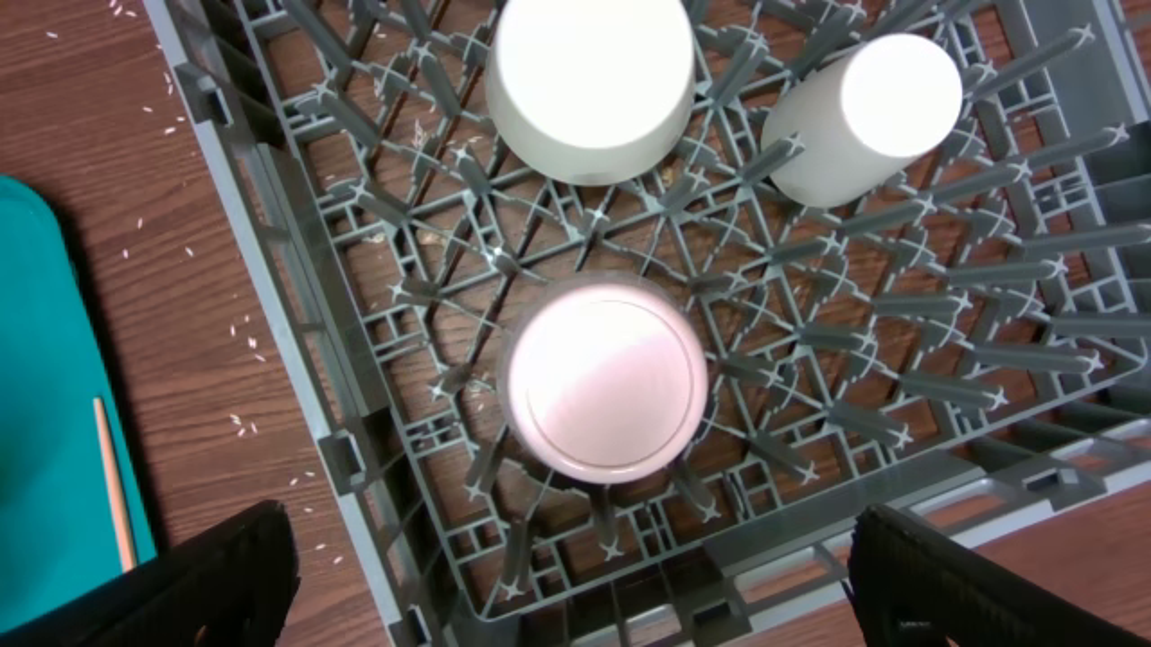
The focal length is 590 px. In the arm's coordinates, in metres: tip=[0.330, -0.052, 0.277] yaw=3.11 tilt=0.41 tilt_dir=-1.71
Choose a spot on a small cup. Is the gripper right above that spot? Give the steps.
Small cup: pixel (601, 376)
Spot straight below the gripper: (553, 384)
Offset right in the picture ≈ 0.023 m
Offset up in the picture ≈ 0.005 m
Picture right, in the arm's axes = (cos(yaw), sin(yaw)) = (cos(3.11), sin(3.11)) = (-1.000, 0.032)
Picture up, in the arm's axes = (-sin(yaw), cos(yaw)) = (-0.032, -1.000)
Move = offset right × picture right + offset up × picture up = 0.023 × (-1.000, 0.032) + 0.005 × (-0.032, -1.000) = (-0.023, -0.004) m
Goal = tip + move = (0.330, -0.052) + (-0.023, -0.004) = (0.307, -0.056) m
Length of the move = √((-0.023)² + (-0.004)²) = 0.023 m
Lined up (within 0.02 m)? 0.023 ≥ 0.02, so no
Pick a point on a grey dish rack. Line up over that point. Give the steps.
Grey dish rack: pixel (921, 324)
Spot straight below the gripper: (553, 384)
Offset right in the picture ≈ 0.237 m
Offset up in the picture ≈ 0.028 m
Picture right, in the arm's axes = (cos(yaw), sin(yaw)) = (cos(3.11), sin(3.11)) = (-1.000, 0.032)
Picture up, in the arm's axes = (-sin(yaw), cos(yaw)) = (-0.032, -1.000)
Move = offset right × picture right + offset up × picture up = 0.237 × (-1.000, 0.032) + 0.028 × (-0.032, -1.000) = (-0.238, -0.020) m
Goal = tip + move = (0.330, -0.052) + (-0.238, -0.020) = (0.092, -0.072) m
Length of the move = √((-0.238)² + (-0.020)²) = 0.239 m
Already lined up (within 0.02 m)? 0.239 ≥ 0.02, so no
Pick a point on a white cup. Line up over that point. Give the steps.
White cup: pixel (869, 110)
Spot straight below the gripper: (553, 384)
Offset right in the picture ≈ 0.141 m
Offset up in the picture ≈ 0.127 m
Picture right, in the arm's axes = (cos(yaw), sin(yaw)) = (cos(3.11), sin(3.11)) = (-1.000, 0.032)
Picture up, in the arm's axes = (-sin(yaw), cos(yaw)) = (-0.032, -1.000)
Move = offset right × picture right + offset up × picture up = 0.141 × (-1.000, 0.032) + 0.127 × (-0.032, -1.000) = (-0.145, -0.122) m
Goal = tip + move = (0.330, -0.052) + (-0.145, -0.122) = (0.185, -0.174) m
Length of the move = √((-0.145)² + (-0.122)²) = 0.189 m
Already lined up (within 0.02 m)? 0.189 ≥ 0.02, so no
